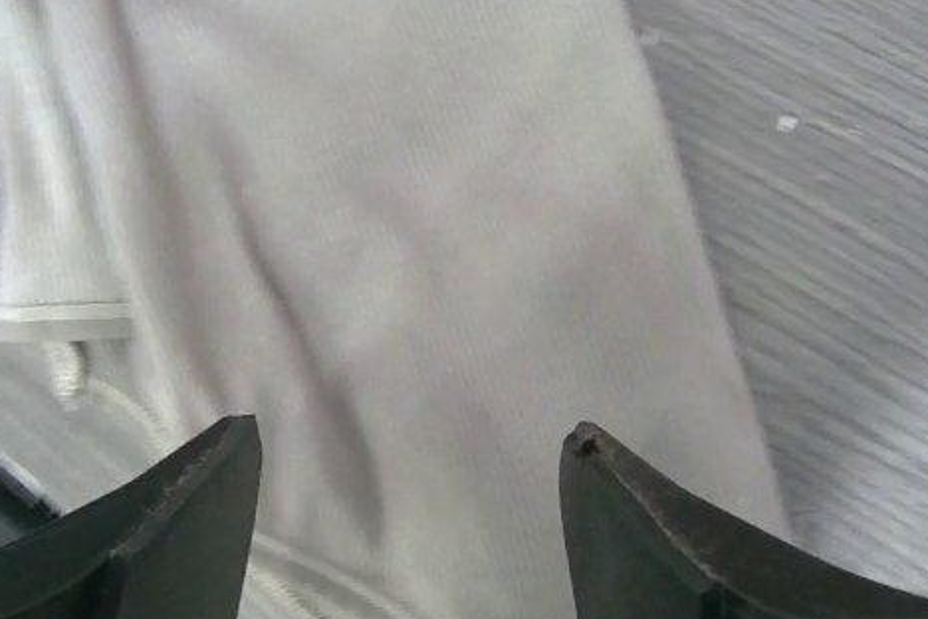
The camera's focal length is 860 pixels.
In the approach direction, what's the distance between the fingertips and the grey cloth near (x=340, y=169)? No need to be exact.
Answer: 8 centimeters
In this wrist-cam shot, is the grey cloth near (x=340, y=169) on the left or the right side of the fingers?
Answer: Left
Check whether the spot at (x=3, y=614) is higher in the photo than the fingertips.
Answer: No
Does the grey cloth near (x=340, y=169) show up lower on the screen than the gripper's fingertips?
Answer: No
